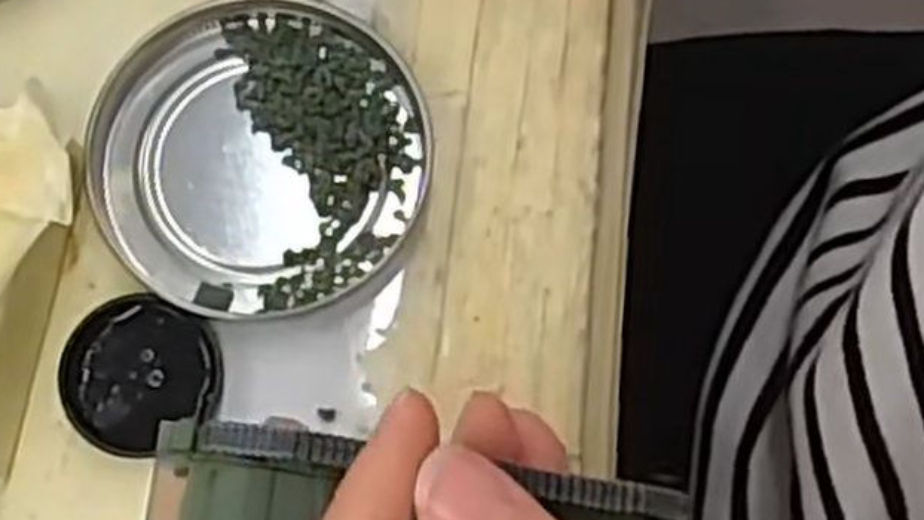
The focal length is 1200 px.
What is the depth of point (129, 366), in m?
0.27
